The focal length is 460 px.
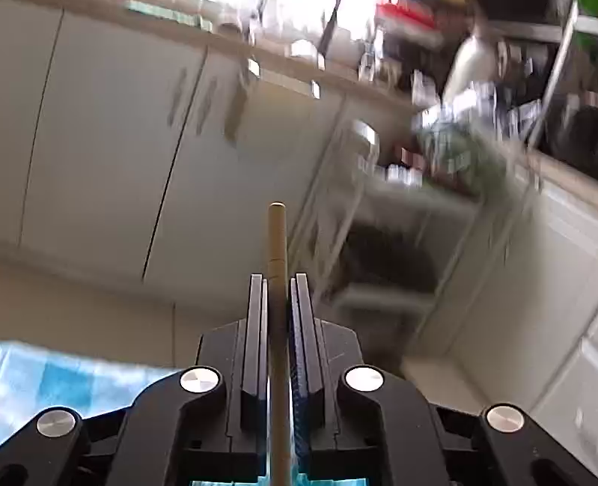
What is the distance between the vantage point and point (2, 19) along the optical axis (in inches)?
33.09

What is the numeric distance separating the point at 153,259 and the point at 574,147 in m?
1.177

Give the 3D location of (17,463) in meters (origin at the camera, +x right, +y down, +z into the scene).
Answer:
(-0.043, 0.037, 0.057)

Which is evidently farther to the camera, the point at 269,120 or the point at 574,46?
the point at 574,46

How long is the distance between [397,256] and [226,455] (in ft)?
3.906

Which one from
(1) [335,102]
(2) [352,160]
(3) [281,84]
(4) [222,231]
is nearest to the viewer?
(3) [281,84]

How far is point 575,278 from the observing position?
80.2cm

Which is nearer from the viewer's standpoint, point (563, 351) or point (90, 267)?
point (563, 351)

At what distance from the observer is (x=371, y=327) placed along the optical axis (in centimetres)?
123.2

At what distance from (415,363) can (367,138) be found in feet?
1.722

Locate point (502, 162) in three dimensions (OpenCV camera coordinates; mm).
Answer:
(483, -176, 1004)

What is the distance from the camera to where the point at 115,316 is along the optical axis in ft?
3.876

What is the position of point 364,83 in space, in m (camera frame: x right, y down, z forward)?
(0.171, -0.405, 1.127)

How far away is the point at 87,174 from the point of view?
1079 mm

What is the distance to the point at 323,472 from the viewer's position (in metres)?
0.074

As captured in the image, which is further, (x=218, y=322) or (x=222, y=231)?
(x=218, y=322)

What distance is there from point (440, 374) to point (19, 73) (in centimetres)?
123.4

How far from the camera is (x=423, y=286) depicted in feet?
3.959

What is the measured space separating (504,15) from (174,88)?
1184 millimetres

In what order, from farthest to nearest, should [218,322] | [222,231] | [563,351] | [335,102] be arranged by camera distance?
[218,322] > [222,231] > [335,102] > [563,351]

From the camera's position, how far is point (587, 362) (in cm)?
73.4

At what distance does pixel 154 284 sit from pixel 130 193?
28.9cm

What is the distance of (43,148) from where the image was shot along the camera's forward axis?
1.018m
